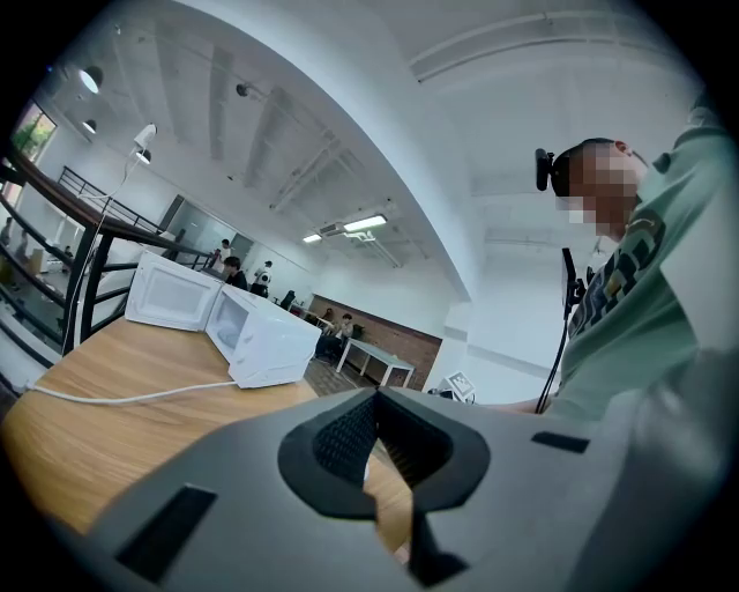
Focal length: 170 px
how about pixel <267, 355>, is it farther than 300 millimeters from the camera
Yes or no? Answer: yes
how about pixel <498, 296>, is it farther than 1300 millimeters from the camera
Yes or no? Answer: yes
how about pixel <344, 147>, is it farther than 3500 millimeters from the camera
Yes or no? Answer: no
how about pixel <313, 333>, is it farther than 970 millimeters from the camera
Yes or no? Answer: no
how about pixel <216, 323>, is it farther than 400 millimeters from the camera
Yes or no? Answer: yes
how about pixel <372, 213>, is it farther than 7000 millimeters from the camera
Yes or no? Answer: no
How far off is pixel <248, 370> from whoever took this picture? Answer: 437 millimeters
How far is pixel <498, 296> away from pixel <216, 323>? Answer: 3298 millimeters
